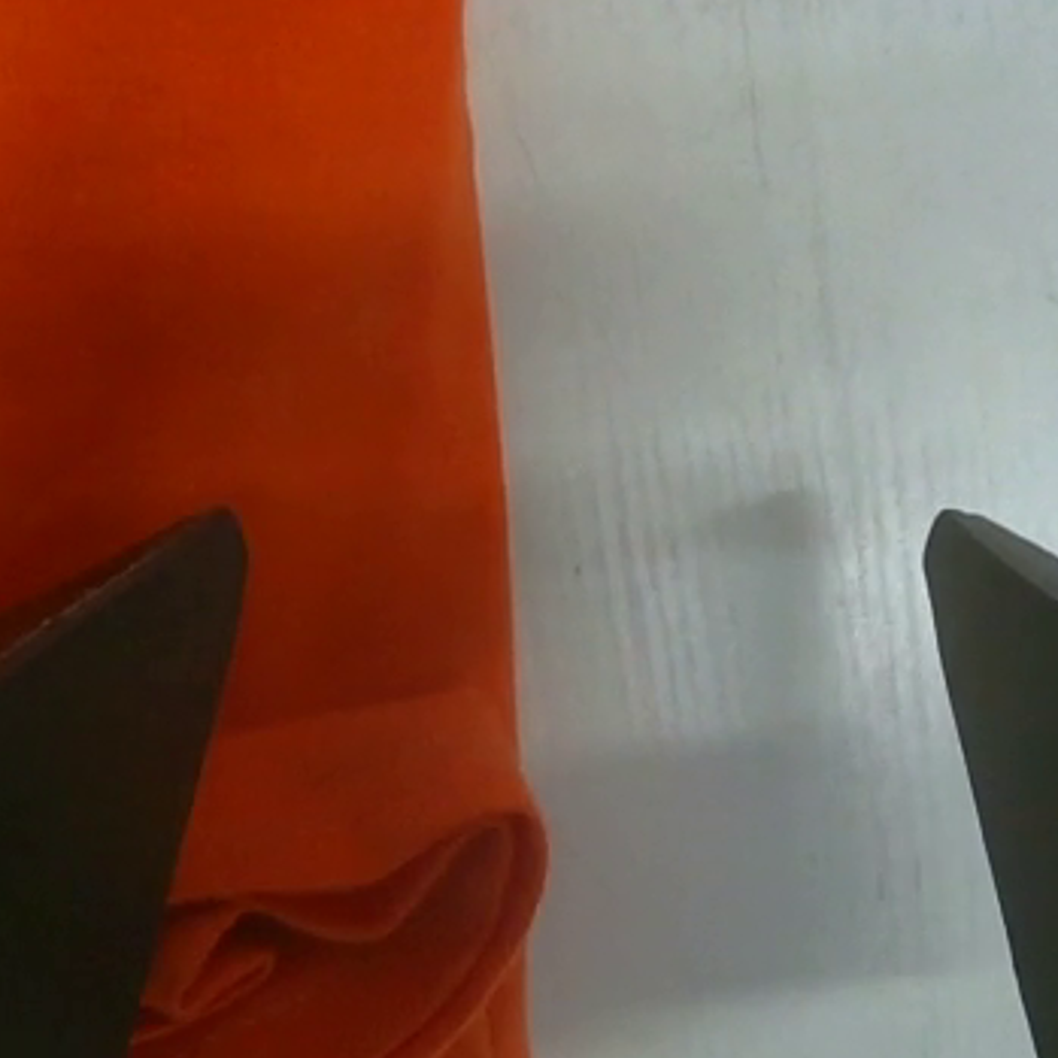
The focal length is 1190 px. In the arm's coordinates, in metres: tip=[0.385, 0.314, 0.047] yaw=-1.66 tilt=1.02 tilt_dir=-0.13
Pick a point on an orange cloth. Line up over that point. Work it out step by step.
Orange cloth: pixel (40, 134)
Going straight down, the gripper lands at: (562, 553)
Error right in the image ≈ -0.071 m
Error up in the image ≈ 0.056 m
Image right, in the arm's axes = (cos(yaw), sin(yaw)) = (cos(-1.66), sin(-1.66)) = (-0.089, -0.996)
Image up, in the arm's axes = (-sin(yaw), cos(yaw)) = (0.996, -0.089)
Move = error right × image right + error up × image up = -0.071 × (-0.089, -0.996) + 0.056 × (0.996, -0.089) = (0.062, 0.066) m
New position = tip + move = (0.385, 0.314) + (0.062, 0.066) = (0.447, 0.380) m
Length of the move = √(0.062² + 0.066²) = 0.091 m
Lined up already (within 0.02 m)? 0.091 ≥ 0.02, so no
